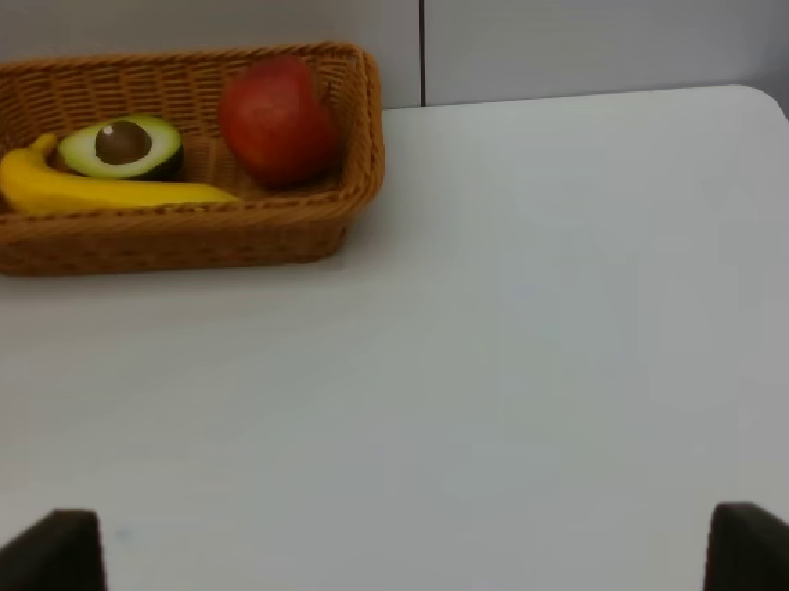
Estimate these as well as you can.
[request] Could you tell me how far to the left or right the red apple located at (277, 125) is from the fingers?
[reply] 0.069 meters to the left
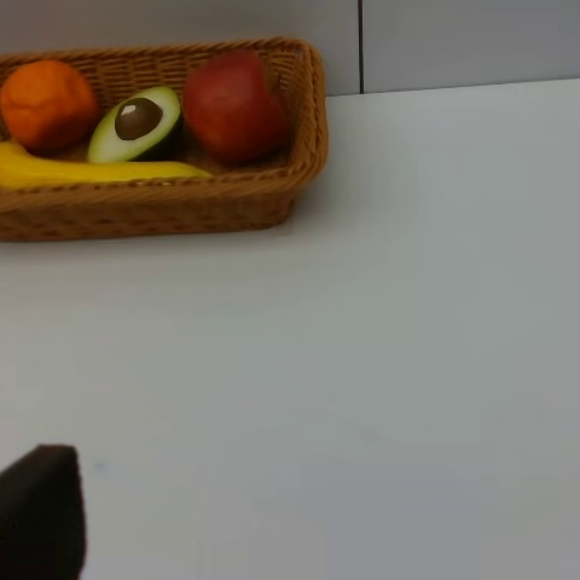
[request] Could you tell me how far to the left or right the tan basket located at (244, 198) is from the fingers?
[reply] 0.057 meters to the left
